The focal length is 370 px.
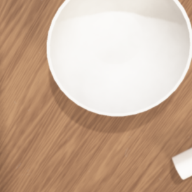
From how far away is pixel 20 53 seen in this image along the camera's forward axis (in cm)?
44.6

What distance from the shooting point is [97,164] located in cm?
51.3

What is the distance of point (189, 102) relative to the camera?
1.577 ft

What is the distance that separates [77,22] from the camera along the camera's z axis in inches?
16.58

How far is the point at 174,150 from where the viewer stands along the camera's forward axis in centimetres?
50.8

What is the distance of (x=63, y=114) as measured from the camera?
0.481 meters
